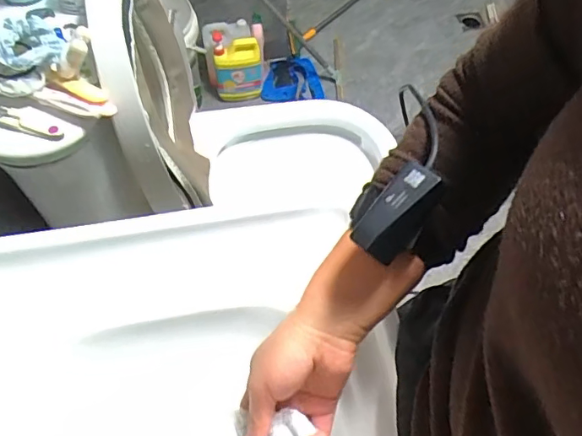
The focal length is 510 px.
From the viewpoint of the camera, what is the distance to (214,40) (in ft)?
4.963

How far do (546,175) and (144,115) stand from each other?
55.4 cm

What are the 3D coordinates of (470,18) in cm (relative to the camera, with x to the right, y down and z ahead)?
(70.4, -78.0, 196.6)

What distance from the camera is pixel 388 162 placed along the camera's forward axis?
1.263ft

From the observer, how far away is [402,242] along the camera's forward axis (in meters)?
0.345

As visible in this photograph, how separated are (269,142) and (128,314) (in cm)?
72.7

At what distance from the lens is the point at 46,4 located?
2.387ft

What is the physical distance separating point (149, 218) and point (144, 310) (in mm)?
90

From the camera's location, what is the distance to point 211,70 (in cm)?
162.7

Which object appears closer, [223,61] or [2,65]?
[2,65]

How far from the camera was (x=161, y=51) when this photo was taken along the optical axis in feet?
2.866

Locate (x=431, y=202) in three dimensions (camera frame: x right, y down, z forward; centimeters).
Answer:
(9.4, -1.0, 33.9)

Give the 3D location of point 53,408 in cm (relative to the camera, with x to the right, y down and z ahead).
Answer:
(-21.8, 17.5, 47.2)

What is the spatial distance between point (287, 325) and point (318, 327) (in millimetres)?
25

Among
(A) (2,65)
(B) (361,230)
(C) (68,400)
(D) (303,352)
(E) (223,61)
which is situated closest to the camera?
(B) (361,230)

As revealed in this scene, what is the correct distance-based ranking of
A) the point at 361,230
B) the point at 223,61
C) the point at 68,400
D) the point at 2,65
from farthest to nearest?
1. the point at 223,61
2. the point at 2,65
3. the point at 68,400
4. the point at 361,230

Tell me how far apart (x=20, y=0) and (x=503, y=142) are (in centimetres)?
69.6

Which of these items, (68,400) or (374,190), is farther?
(68,400)

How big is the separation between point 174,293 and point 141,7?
490mm

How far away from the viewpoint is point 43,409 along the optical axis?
469 mm

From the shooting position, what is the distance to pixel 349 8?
1928 millimetres

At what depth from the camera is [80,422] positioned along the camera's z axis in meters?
0.481

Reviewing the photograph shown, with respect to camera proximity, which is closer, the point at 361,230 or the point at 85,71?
the point at 361,230
